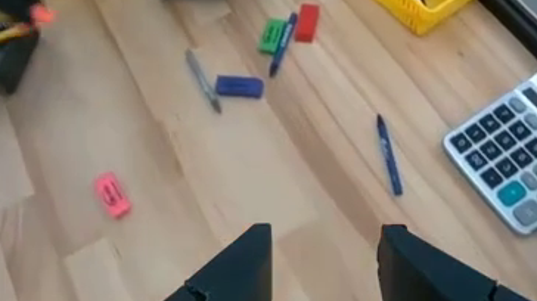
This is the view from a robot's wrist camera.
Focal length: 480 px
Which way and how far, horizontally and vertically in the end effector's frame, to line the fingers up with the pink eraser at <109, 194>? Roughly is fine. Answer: left: 0.18 meters, down: 0.14 meters
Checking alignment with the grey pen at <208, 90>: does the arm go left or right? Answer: left
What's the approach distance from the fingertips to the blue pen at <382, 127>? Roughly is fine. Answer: 0.37 meters
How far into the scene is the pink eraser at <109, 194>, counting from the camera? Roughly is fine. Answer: 0.47 meters
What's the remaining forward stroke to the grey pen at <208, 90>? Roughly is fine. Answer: 0.41 meters
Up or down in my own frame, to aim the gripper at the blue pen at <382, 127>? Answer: down
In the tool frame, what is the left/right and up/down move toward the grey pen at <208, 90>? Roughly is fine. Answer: left: 0.09 meters, down: 0.06 meters
